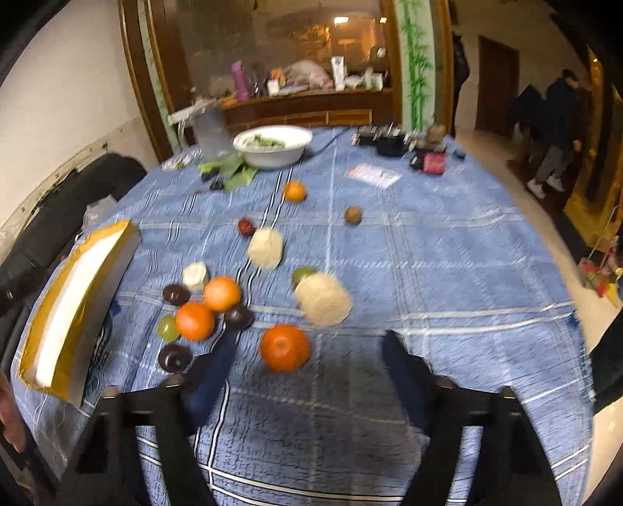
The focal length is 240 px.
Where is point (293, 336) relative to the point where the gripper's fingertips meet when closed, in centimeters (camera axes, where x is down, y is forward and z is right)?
(1.0, 3.0, -1.1)

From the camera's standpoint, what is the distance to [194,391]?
6.7 cm

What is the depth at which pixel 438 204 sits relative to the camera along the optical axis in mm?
289

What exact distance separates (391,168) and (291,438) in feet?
1.375

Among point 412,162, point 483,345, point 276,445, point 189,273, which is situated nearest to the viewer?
point 276,445

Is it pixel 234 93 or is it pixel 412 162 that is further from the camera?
pixel 234 93

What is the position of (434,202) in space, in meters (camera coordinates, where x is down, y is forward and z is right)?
(-0.093, 0.294, 0.179)

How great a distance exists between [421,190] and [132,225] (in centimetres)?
45.4

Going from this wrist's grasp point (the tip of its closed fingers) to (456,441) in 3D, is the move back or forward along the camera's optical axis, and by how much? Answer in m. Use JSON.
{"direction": "back", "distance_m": 0.087}

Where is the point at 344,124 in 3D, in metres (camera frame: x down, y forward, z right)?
(-0.669, 0.960, 0.170)

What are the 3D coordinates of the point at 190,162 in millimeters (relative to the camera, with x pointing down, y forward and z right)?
(-294, 559, -325)

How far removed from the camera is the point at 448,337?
0.164 metres

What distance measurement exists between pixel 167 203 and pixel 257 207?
220 millimetres

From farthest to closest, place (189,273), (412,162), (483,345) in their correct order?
(412,162)
(189,273)
(483,345)

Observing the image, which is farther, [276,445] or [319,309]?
[319,309]

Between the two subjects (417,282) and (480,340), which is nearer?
(480,340)

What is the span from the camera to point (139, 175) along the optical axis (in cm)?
111.4

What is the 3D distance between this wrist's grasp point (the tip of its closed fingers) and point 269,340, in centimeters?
4.2

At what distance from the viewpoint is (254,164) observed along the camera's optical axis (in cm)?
41.2

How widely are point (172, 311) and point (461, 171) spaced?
1.592 ft

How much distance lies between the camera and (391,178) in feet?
1.163

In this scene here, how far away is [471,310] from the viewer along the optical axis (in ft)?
0.571

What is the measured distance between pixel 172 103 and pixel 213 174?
3.642ft

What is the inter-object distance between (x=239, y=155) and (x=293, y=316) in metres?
0.423

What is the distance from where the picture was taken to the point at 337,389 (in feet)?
0.502

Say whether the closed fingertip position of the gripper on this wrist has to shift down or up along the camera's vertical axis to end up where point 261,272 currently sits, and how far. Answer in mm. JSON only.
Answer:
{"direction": "up", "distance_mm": 32}

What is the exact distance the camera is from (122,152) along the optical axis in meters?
1.123
